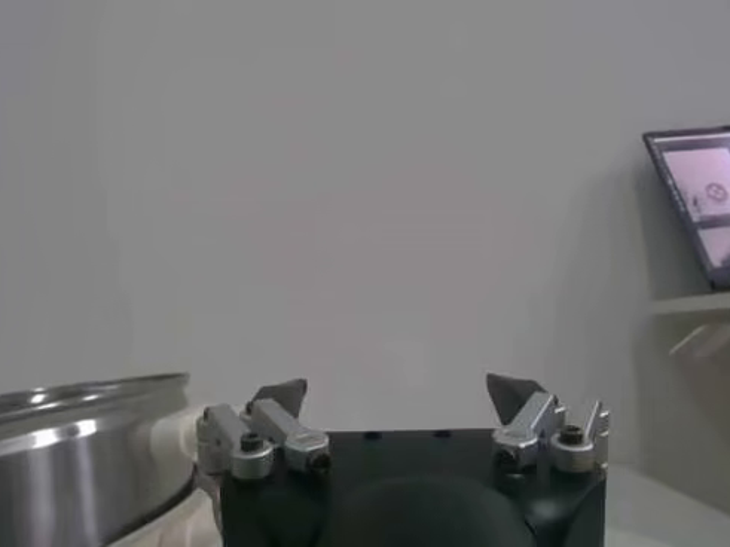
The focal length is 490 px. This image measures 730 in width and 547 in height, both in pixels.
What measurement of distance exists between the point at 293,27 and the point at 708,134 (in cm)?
58.9

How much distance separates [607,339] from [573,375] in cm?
6.9

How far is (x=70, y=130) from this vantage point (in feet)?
2.184

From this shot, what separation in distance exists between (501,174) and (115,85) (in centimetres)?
53.5

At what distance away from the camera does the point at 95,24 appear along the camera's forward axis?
67.5 cm

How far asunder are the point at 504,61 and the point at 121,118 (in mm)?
530

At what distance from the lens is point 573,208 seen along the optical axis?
2.188ft

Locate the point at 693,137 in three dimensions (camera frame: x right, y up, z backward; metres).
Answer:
(0.449, 0.186, -0.647)

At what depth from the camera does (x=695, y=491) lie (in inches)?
24.70

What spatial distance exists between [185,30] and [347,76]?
8.98 inches

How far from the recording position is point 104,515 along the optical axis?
24.6 centimetres

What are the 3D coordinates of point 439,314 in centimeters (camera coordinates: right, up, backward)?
(9.9, -5.4, -64.7)

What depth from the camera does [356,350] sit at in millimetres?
652

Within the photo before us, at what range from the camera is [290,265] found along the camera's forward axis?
659 millimetres

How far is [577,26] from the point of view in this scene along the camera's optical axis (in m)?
0.694

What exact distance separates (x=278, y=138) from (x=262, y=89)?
7.1cm

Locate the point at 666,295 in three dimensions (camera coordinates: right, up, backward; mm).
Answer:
(419, -30, -659)

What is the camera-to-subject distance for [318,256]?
66.0 cm
